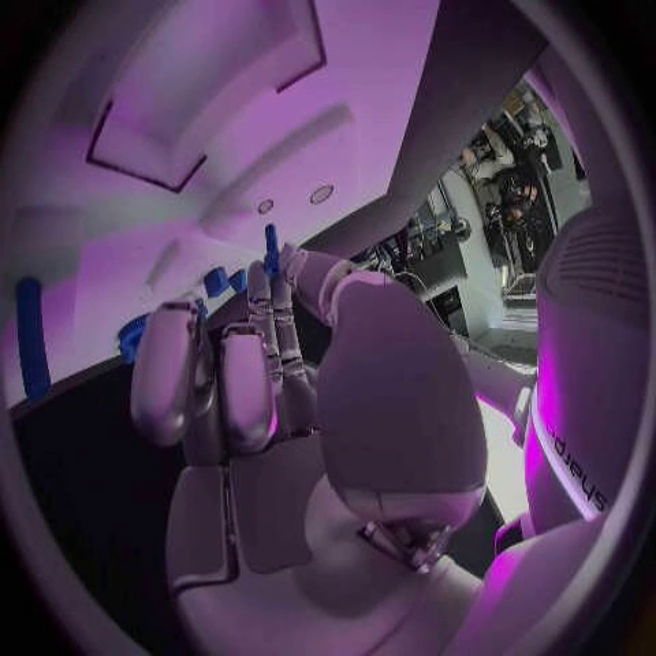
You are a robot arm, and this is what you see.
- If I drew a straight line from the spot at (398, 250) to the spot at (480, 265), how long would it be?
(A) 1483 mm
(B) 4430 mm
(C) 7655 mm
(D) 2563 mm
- (D) 2563 mm
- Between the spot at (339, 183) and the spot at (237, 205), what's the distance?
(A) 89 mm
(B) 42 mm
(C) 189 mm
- (A) 89 mm
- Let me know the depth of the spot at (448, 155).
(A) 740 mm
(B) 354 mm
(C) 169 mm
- (C) 169 mm
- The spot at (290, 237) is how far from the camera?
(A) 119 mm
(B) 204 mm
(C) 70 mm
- (B) 204 mm
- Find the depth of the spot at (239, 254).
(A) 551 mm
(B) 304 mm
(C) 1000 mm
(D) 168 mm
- (D) 168 mm
